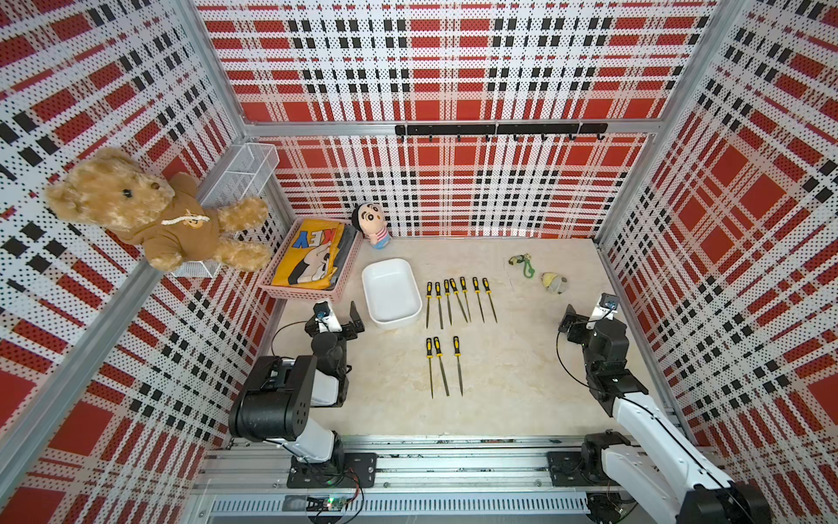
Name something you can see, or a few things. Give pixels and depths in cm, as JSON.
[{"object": "black yellow file tool", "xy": [429, 288], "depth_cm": 108.1}, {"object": "brown teddy bear", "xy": [174, 227], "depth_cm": 55.9}, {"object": "green camouflage keychain toy", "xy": [522, 258], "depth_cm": 115.7}]
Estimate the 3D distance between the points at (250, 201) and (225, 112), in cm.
37.9
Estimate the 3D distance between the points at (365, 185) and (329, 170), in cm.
12.7
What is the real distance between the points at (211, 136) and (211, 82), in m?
0.13
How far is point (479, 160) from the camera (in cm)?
103.4
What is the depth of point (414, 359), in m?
0.93
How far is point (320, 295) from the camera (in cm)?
102.2
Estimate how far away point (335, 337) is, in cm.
71.1
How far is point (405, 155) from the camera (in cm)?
101.5
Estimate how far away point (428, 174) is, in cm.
107.6
